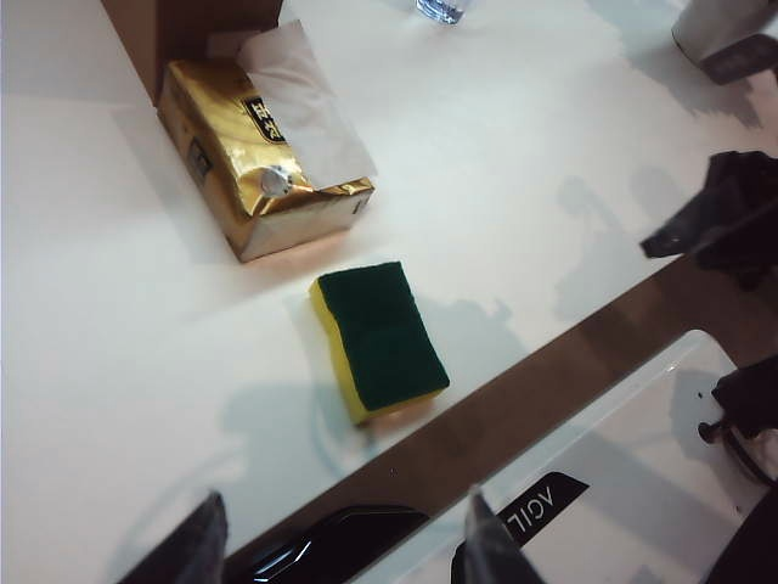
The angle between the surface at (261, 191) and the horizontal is 24°.
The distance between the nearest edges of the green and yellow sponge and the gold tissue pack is 4 cm.
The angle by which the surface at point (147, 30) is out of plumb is 2°.
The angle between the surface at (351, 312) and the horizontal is 6°.
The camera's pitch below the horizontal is 55°.
